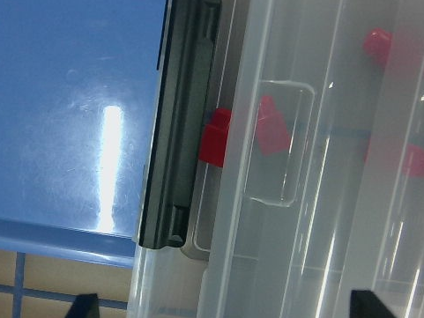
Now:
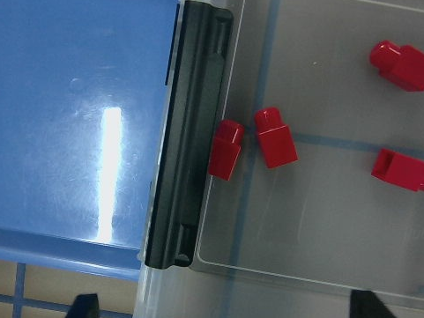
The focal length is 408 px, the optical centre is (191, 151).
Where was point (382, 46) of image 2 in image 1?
[373, 33]
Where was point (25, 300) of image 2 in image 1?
[24, 290]
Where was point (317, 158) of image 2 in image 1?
[312, 145]
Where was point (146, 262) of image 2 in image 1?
[140, 243]
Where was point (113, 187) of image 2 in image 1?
[110, 177]
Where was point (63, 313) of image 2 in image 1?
[63, 303]
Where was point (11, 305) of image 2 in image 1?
[11, 295]
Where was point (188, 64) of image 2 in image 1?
[178, 48]
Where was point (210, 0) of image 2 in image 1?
out of view
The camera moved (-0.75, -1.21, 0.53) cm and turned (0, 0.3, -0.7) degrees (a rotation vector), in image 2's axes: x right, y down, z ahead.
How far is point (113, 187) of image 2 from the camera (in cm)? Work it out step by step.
Match in image 1: (110, 177)
Lens distortion: small
With the camera's turn undone = (110, 177) rotated by (0, -0.3, 0.7) degrees = (107, 176)
Shift in y = 176 - 187 = -11 px
Pixels from centre = 176 - 151 = 25 px
Depth = (focal length * move down - pixels from centre * move ahead) / shift = (408 * (-1.21) - 25 * 0.53) / (-11) = (-493.68 - 13.25) / (-11) = -506.93 / (-11) = 46.1 cm
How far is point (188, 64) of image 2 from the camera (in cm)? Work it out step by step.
Match in image 1: (178, 48)
Lens distortion: small
With the camera's turn undone = (178, 48) rotated by (0, -0.3, 0.7) degrees = (177, 48)
Shift in y = 48 - 64 = -16 px
Pixels from centre = 48 - 151 = -103 px
Depth = (focal length * move down - pixels from centre * move ahead) / shift = (408 * (-1.21) - (-103) * 0.53) / (-16) = (-493.68 - (-54.59)) / (-16) = -439.09 / (-16) = 27.4 cm
